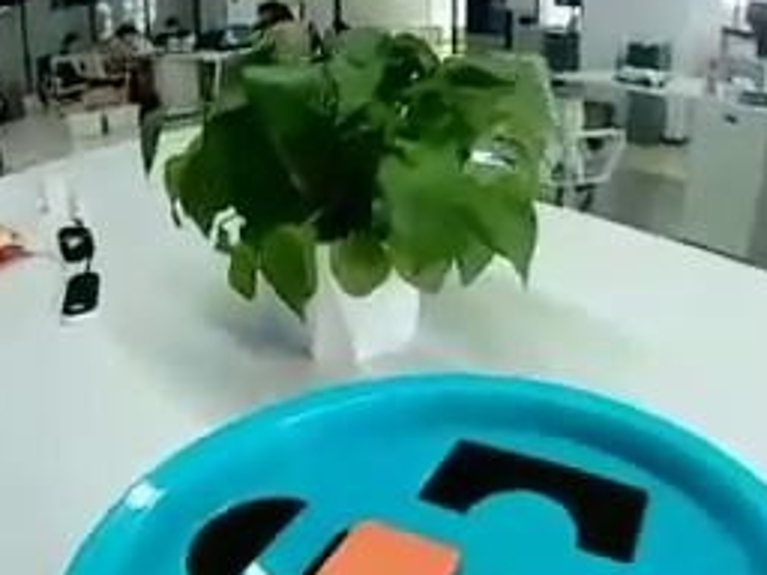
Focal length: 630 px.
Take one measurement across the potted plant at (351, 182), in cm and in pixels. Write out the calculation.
Physical size: about 29.8 cm
Edges: (328, 356), (372, 32)
Size in the image = sqrt((372 - 328)^2 + (356 - 32)^2) = 327 px
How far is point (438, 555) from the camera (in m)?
0.153
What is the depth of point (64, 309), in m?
0.699
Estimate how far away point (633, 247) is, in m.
0.848
